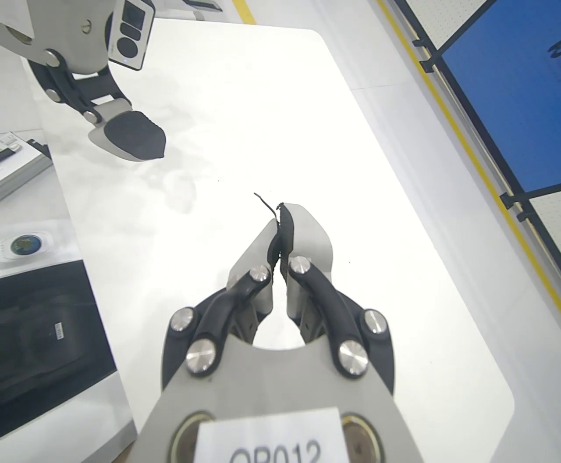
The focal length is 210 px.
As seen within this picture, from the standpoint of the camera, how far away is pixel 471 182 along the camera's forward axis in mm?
1585

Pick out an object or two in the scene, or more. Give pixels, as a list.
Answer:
- zip tie (264, 201)

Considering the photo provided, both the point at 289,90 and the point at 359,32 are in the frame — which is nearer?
the point at 289,90

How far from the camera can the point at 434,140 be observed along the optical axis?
158.8 centimetres

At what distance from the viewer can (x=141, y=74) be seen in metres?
0.327

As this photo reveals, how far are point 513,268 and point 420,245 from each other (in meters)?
1.798

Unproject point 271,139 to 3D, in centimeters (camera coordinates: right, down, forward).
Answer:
(-2.1, -16.0, 38.1)

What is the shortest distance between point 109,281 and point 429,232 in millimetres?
1643

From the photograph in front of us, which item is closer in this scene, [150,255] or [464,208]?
[150,255]

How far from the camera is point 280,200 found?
353mm

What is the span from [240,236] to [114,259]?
16.6 centimetres

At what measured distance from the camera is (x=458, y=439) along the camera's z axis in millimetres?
344

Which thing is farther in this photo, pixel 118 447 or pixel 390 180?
pixel 118 447

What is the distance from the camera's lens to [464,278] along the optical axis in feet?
4.384

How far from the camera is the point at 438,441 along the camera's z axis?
13.08 inches

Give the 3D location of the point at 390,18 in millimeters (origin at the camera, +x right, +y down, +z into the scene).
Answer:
(994, -1895, 1820)

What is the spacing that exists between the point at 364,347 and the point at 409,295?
40.6cm

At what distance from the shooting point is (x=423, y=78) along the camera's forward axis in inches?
68.80
